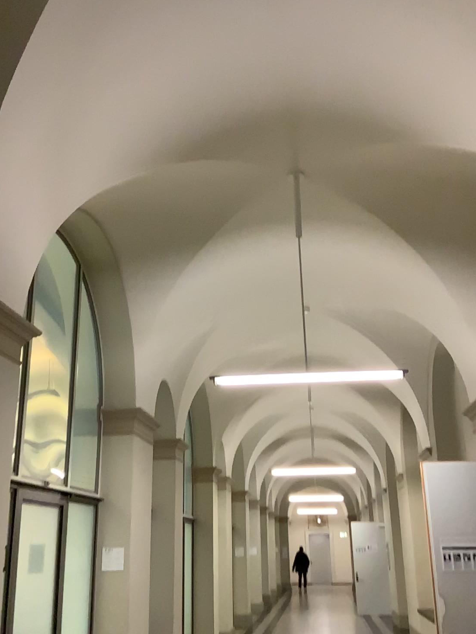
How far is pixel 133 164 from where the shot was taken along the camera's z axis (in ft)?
16.3

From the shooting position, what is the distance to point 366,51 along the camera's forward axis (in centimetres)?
425

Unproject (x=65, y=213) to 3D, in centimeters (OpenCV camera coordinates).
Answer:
(-117, -70, 467)

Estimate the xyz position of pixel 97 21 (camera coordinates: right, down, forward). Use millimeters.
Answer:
(-750, -1574, 3701)

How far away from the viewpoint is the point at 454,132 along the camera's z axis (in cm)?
455

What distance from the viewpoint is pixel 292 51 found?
14.3 ft

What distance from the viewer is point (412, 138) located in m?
4.93

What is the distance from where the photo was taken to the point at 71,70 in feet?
12.5

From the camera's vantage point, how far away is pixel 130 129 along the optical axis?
4547 mm

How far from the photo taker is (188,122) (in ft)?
15.9

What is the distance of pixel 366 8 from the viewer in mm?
3937
